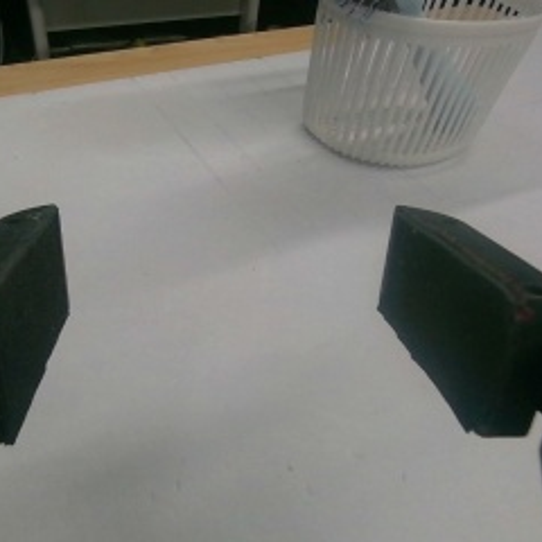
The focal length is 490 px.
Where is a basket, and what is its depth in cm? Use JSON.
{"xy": [421, 77], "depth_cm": 27.7}
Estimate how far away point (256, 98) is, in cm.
38.5
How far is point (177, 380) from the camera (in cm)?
20.6
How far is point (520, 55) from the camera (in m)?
0.288
